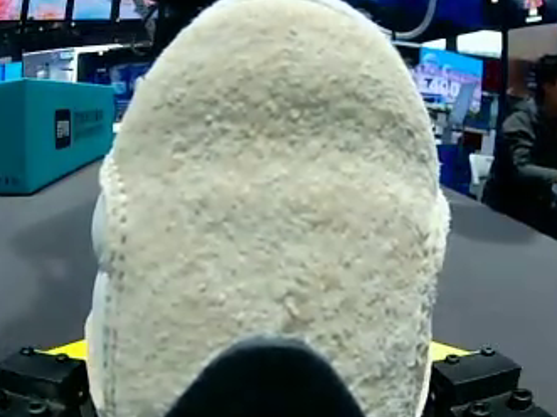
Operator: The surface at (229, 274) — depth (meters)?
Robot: approx. 0.051 meters
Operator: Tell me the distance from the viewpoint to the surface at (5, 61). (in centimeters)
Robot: approx. 393.9 centimeters
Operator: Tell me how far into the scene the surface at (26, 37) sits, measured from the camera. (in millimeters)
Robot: approx. 3951 millimeters
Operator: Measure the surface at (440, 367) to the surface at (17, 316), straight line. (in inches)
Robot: approx. 7.7 inches
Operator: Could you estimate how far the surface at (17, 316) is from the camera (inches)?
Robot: approx. 5.8 inches
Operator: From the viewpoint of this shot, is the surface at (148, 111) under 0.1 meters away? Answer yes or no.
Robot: yes
